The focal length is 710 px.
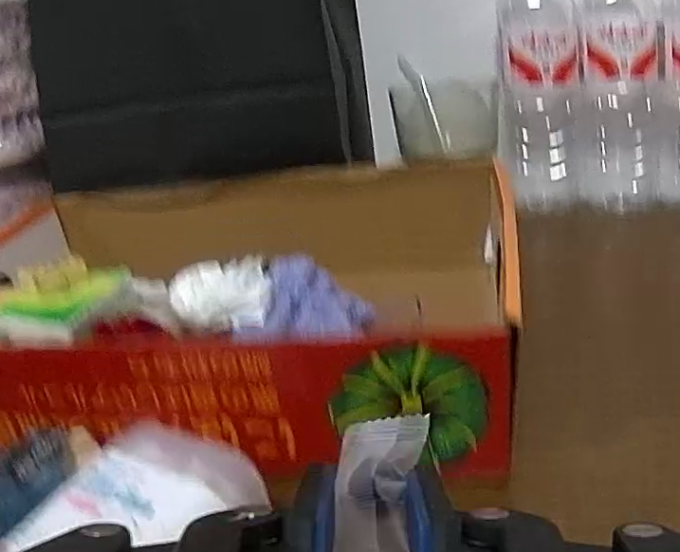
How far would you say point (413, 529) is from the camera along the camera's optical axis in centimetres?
10.5

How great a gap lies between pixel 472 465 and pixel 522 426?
48mm

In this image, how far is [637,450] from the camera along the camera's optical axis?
0.888ft

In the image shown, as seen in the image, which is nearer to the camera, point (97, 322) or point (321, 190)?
point (97, 322)

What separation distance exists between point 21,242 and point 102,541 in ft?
1.41

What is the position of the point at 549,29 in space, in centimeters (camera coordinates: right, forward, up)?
(15.5, 49.1, 18.6)

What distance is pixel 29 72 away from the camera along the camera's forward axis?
571mm

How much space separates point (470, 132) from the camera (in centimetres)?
53.4

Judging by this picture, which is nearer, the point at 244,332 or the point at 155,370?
the point at 155,370

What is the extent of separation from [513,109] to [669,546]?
482 mm

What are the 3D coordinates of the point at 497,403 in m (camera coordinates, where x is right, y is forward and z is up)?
(0.057, 0.249, -0.046)

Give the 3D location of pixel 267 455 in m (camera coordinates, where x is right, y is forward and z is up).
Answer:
(-0.029, 0.278, -0.072)

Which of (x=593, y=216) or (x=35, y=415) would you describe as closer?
(x=35, y=415)

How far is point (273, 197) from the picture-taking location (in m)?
0.48

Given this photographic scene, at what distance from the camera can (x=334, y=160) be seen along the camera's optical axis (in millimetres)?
502

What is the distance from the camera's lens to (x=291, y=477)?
281mm

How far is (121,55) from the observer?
514mm

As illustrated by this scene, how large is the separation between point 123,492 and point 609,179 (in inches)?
18.13

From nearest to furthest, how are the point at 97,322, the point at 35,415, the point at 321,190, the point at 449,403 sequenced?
1. the point at 449,403
2. the point at 35,415
3. the point at 97,322
4. the point at 321,190

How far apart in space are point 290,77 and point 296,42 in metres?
0.03

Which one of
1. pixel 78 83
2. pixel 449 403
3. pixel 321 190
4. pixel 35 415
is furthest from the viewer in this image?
pixel 78 83

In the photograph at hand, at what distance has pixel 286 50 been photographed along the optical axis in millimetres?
478

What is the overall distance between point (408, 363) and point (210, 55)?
1.110ft
